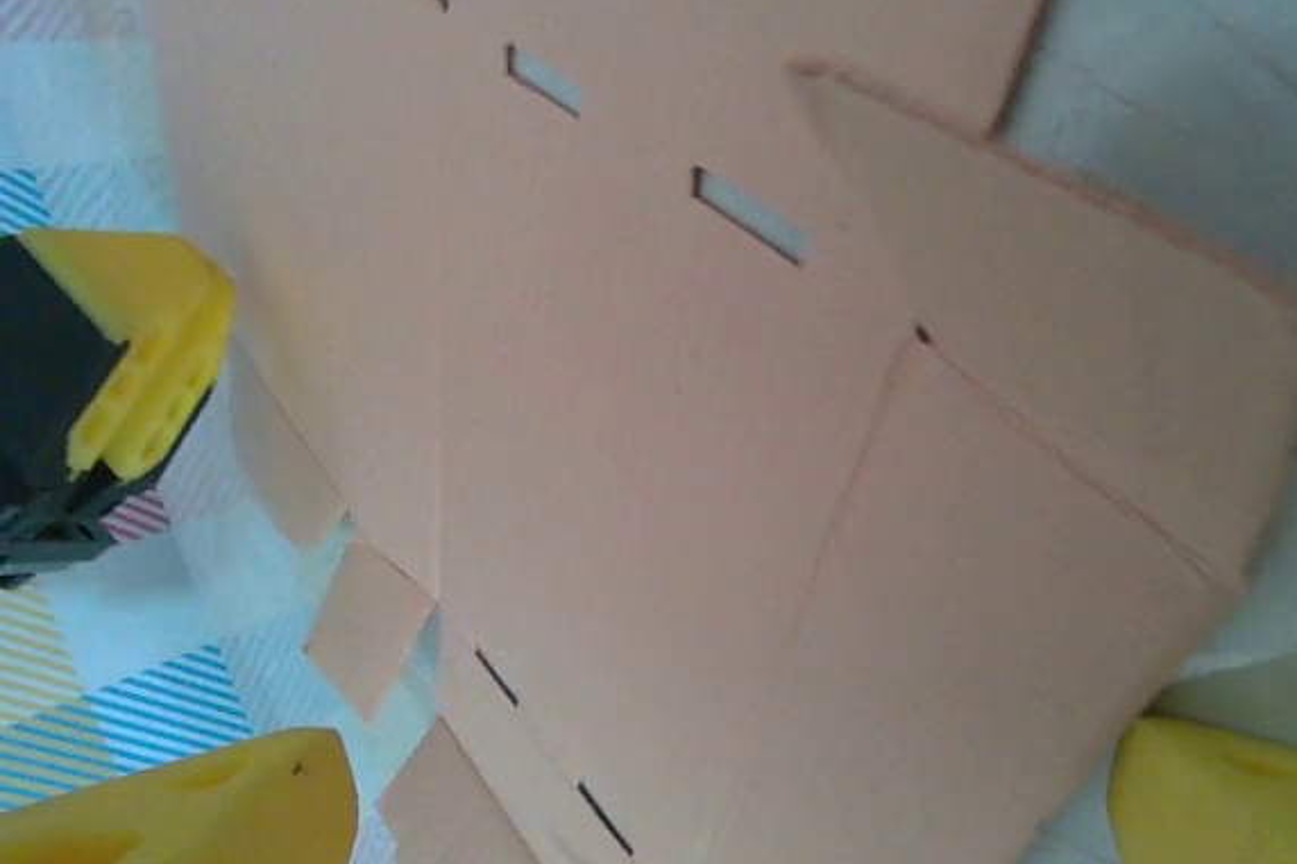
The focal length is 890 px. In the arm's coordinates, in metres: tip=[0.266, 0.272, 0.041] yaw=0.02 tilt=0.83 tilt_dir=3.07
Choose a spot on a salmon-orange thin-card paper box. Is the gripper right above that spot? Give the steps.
Salmon-orange thin-card paper box: pixel (819, 459)
Spot straight below the gripper: (904, 650)
Error right in the image ≈ -0.015 m
Error up in the image ≈ 0.022 m
Image right, in the arm's axes = (cos(yaw), sin(yaw)) = (cos(0.02), sin(0.02)) = (1.000, 0.020)
Image up, in the arm's axes = (-sin(yaw), cos(yaw)) = (-0.020, 1.000)
Move = error right × image right + error up × image up = -0.015 × (1.000, 0.020) + 0.022 × (-0.020, 1.000) = (-0.015, 0.022) m
Goal = tip + move = (0.266, 0.272) + (-0.015, 0.022) = (0.251, 0.294) m
Length of the move = √((-0.015)² + 0.022²) = 0.027 m
Lined up (within 0.02 m)? 0.027 ≥ 0.02, so no
